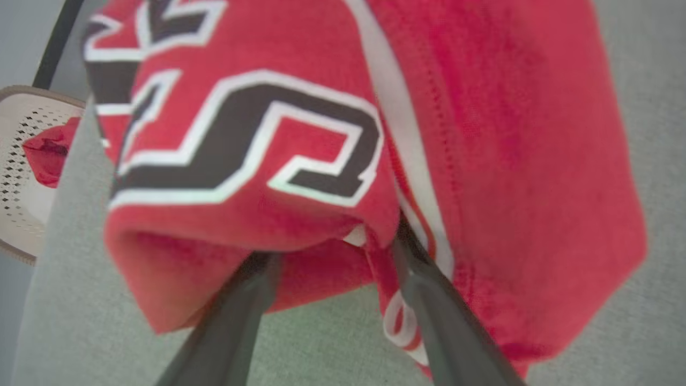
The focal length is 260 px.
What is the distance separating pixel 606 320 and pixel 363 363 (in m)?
0.124

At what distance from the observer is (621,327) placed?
0.403ft

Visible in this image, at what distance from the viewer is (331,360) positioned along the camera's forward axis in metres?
0.130

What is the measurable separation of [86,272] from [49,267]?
0.029 meters

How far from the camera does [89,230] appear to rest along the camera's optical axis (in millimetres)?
149

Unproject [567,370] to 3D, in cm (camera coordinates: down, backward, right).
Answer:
(9.1, -12.2, 11.1)

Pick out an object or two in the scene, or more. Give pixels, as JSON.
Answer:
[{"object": "dark frame bar", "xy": [59, 37]}, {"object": "cream woven basket", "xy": [21, 161]}, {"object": "small red cloth", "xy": [45, 156]}, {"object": "garment", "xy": [482, 134]}]

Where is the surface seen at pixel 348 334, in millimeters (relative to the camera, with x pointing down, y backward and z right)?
(74, -130, 3)

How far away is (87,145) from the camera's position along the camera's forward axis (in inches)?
6.20

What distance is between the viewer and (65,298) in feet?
0.479

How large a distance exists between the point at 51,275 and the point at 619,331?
0.318 metres

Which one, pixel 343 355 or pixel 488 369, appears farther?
pixel 343 355

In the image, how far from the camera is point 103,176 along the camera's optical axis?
153mm

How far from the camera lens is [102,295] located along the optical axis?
0.471 feet

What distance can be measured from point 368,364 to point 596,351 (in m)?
0.114

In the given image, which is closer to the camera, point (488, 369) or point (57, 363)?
point (488, 369)

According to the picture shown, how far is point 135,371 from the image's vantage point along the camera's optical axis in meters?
0.137
